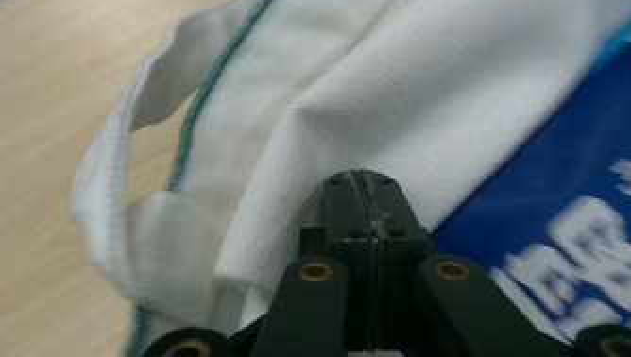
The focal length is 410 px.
camera distance: the point at (231, 74) less than the point at (74, 123)? Answer yes or no.
yes

Is the point at (133, 161) located more distant from the camera compared to the point at (322, 163)? Answer yes or no.
yes

Guess how far the point at (53, 340) is from the lens. Give it in cm. Tell me briefly.
18.3 cm or so.

Checking: how far is the point at (36, 267) from my camera right now in cm? Tell me briefly.
Depth: 19.5 cm.

Along the viewing direction, how far away is the point at (33, 254) in cm? Tell me briefly.
Looks like 19.7 cm.

Calculate the distance from the point at (74, 123) to the point at (231, 74). Give it in cm. Tell me briefly.
It comes to 13.0 cm.

